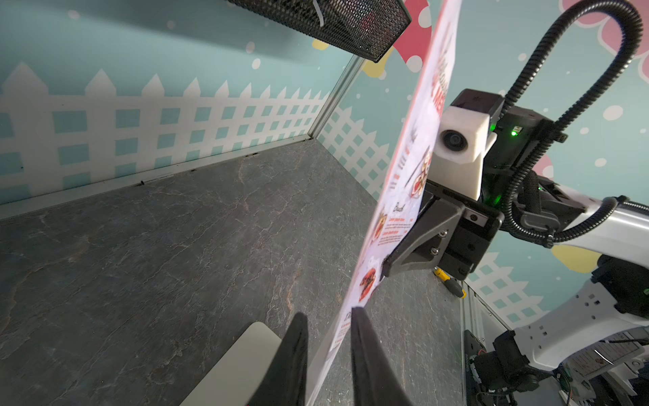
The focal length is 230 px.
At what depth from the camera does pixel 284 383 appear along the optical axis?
0.06m

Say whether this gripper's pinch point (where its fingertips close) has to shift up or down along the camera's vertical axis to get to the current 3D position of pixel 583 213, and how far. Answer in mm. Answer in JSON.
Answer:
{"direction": "up", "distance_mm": 31}

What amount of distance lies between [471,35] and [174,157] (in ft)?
2.54

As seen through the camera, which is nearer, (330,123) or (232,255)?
(232,255)

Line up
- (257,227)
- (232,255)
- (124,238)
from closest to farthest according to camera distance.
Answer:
(124,238), (232,255), (257,227)

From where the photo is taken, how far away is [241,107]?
50.5 cm

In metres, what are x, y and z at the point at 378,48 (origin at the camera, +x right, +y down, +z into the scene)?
(0.086, -0.235, 0.385)

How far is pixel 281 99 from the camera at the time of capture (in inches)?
23.42

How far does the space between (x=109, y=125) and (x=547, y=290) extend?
111.7 centimetres

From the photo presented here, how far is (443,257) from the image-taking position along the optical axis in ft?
0.77

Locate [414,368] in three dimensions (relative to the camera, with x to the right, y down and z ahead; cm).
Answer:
(17.5, 32.5, 45.9)

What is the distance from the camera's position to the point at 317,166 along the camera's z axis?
74.0 centimetres

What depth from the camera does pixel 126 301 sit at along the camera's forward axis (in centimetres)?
27.7

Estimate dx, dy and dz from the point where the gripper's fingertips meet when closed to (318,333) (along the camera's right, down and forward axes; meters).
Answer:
(-0.015, 0.170, 0.297)

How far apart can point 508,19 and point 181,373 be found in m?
0.91

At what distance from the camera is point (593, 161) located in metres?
0.57

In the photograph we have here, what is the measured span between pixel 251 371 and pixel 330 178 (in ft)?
1.73

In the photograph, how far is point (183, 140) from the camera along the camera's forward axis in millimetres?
441

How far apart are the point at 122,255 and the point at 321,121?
0.69m

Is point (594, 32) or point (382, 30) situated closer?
point (382, 30)

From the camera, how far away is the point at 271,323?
1.175 ft

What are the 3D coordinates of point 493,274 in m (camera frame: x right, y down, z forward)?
(0.552, 0.242, 0.756)

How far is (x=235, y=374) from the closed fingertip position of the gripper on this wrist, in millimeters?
280

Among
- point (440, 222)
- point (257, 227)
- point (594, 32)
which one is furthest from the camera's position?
point (594, 32)

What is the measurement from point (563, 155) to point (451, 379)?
1.949 ft

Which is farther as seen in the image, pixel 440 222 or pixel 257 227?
pixel 257 227

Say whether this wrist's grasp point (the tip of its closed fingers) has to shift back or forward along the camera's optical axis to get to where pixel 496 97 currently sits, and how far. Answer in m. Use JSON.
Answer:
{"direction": "forward", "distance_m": 0.080}
